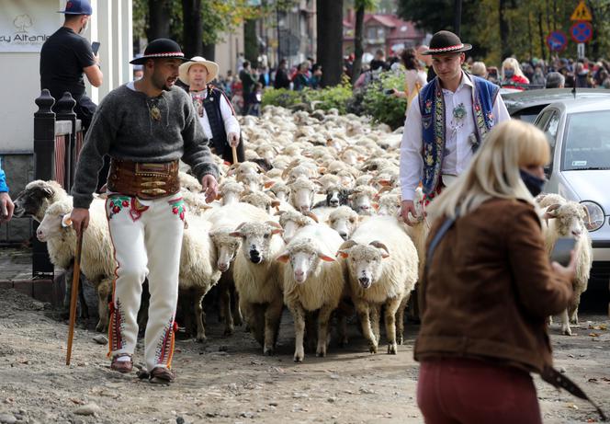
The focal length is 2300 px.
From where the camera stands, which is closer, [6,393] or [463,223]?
[463,223]

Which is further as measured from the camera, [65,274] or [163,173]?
[65,274]

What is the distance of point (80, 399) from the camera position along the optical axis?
12469 millimetres

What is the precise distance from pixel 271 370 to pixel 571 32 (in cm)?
4618

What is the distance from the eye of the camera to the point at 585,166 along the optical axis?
2058 centimetres

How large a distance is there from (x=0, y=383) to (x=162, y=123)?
1.85 m

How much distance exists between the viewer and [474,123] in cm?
1398

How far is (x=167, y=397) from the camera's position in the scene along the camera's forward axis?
513 inches

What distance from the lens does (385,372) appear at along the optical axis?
15.1m

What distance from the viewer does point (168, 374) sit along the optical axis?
1354 cm

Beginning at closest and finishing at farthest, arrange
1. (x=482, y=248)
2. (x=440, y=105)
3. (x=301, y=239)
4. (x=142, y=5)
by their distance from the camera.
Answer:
(x=482, y=248) < (x=440, y=105) < (x=301, y=239) < (x=142, y=5)

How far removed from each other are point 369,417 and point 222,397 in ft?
4.49

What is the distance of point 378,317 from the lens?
1767cm

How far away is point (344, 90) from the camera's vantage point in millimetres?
60094

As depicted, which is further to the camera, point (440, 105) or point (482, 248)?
point (440, 105)

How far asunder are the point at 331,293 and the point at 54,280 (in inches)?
100

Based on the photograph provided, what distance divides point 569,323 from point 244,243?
276 cm

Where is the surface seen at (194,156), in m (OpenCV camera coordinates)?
(-0.68, -0.34, 14.05)

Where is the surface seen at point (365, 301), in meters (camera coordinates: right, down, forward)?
(0.46, 0.68, 17.45)

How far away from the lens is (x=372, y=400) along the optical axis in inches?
518

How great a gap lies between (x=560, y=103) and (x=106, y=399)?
1086cm

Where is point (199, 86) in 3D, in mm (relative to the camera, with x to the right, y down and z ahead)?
(-1007, -1196, 22031)

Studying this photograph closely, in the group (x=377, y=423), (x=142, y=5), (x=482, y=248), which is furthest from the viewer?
(x=142, y=5)
